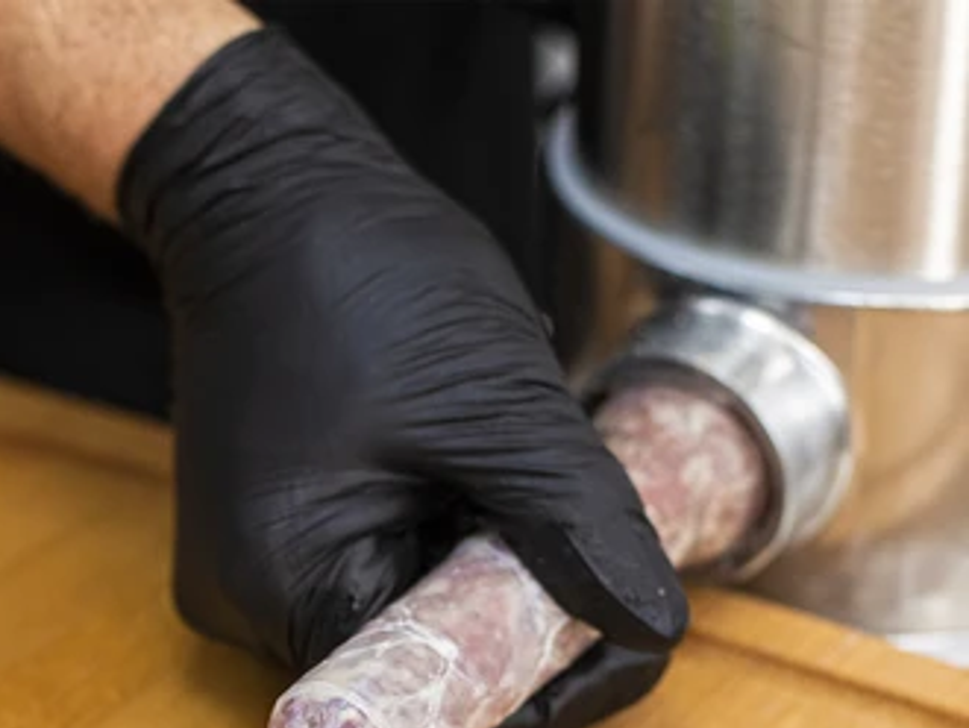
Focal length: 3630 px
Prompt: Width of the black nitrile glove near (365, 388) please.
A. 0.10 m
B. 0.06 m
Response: A

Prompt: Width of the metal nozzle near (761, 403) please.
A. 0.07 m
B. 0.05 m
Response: A

